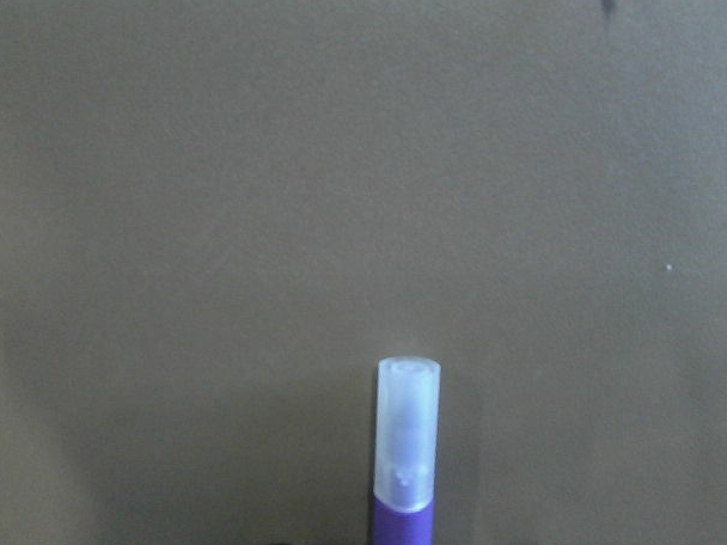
Query: What distance separates pixel (x=257, y=524) from the camera? Answer in a sentence.
Result: The range from the camera to pixel (x=257, y=524) is 155 mm.
Query: Guess how far pixel (x=268, y=11) is from the lens. Answer in a sentence.
Result: Pixel (x=268, y=11) appears at a camera distance of 134 mm.
Query: What's the distance to pixel (x=288, y=508) from the camera position? Answer in a sentence.
Result: From the viewpoint of this photo, pixel (x=288, y=508) is 155 mm away.
Query: what's the real distance pixel (x=268, y=11) to pixel (x=124, y=112)
Answer in a sentence.
Result: The vector from pixel (x=268, y=11) to pixel (x=124, y=112) has a length of 43 mm.
Query: What's the depth to pixel (x=458, y=106)? Answer in a sentence.
Result: The depth of pixel (x=458, y=106) is 138 mm.
